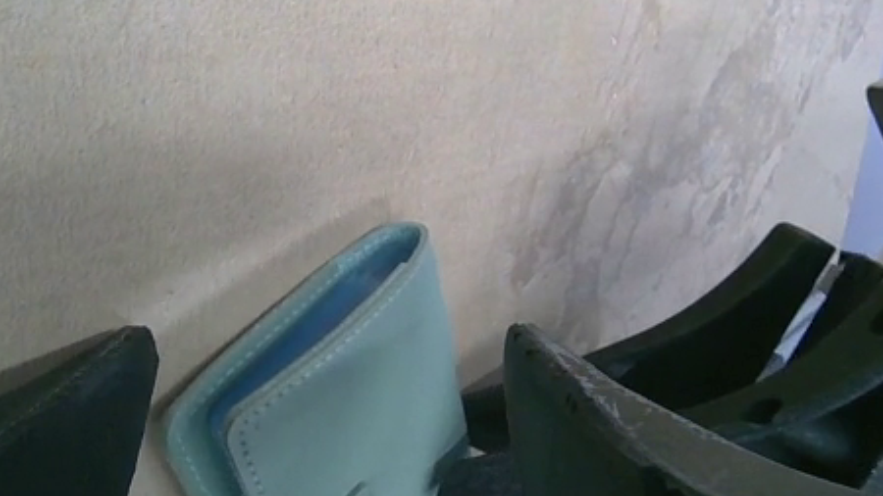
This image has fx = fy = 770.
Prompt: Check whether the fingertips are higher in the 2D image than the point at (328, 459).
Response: yes

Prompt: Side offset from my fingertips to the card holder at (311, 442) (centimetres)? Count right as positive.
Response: -0.4

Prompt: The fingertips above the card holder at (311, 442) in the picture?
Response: yes

